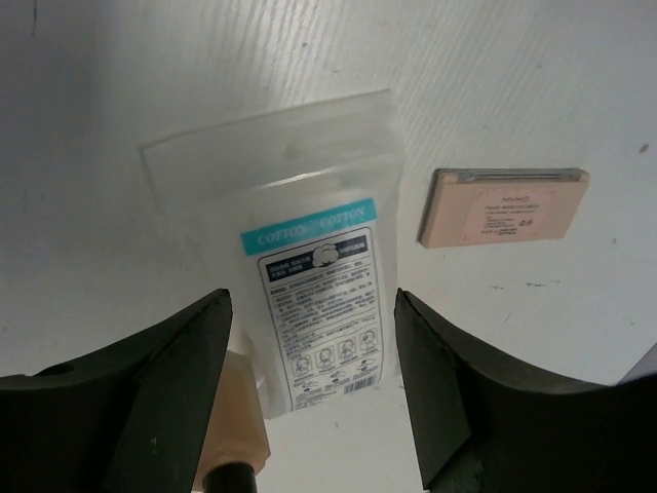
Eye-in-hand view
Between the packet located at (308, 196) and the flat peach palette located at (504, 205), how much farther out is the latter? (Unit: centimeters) 5.8 centimeters
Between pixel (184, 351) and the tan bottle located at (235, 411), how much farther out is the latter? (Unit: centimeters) 9.1 centimeters
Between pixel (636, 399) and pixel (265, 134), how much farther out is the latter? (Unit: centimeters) 13.9 centimeters
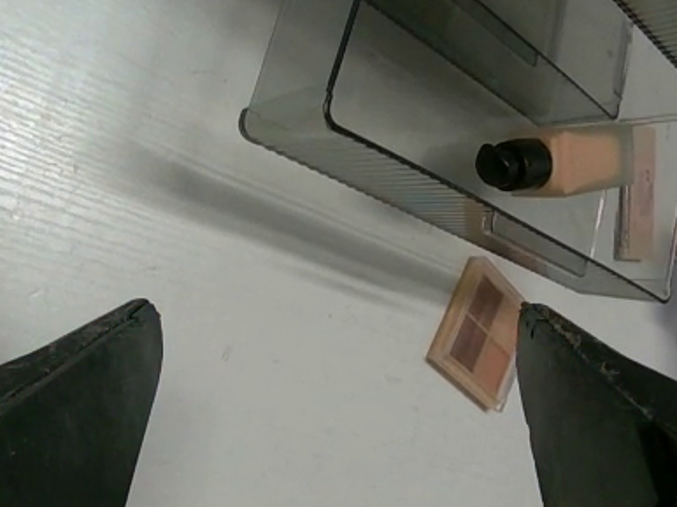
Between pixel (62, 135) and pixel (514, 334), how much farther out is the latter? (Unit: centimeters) 16.9 centimeters
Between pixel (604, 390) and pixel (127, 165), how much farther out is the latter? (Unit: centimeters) 16.9 centimeters
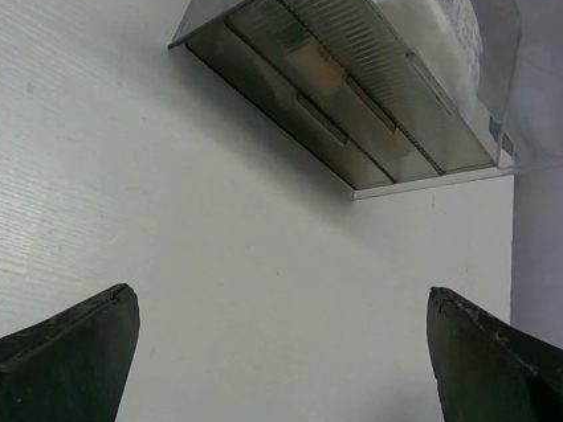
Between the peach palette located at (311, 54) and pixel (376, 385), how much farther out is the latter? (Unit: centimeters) 16.9 centimeters
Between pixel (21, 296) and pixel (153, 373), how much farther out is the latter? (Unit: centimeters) 5.3 centimeters
